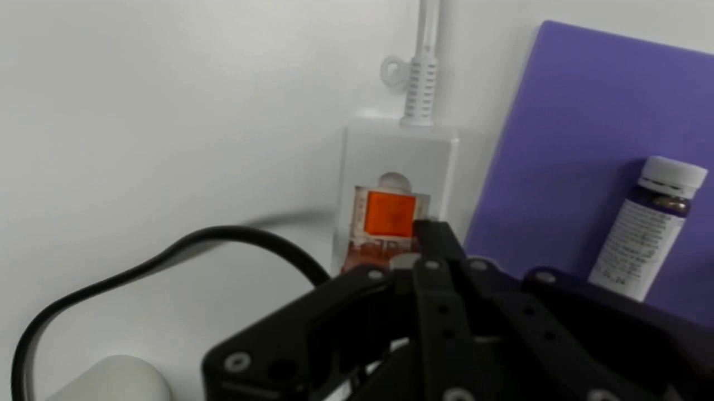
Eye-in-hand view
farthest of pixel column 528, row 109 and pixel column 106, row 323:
Pixel column 106, row 323.
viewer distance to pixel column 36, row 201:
24.9cm.
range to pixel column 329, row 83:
20.5cm.
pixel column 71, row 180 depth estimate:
24.2cm.
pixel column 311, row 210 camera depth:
22.7cm.
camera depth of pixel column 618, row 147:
19.4cm.
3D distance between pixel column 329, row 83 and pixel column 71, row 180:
16.6cm.
